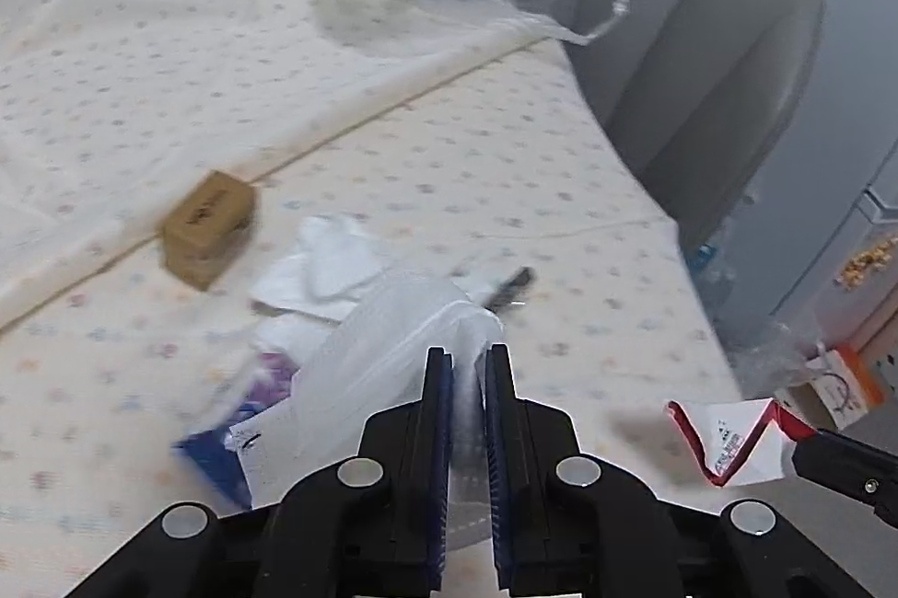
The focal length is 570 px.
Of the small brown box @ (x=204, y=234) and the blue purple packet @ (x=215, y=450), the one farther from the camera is the small brown box.
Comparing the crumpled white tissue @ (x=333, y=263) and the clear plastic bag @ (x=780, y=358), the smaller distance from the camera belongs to the crumpled white tissue.
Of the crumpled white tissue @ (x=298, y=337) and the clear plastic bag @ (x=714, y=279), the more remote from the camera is the clear plastic bag.
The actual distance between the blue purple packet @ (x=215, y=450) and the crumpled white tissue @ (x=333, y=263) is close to 9.1 cm.
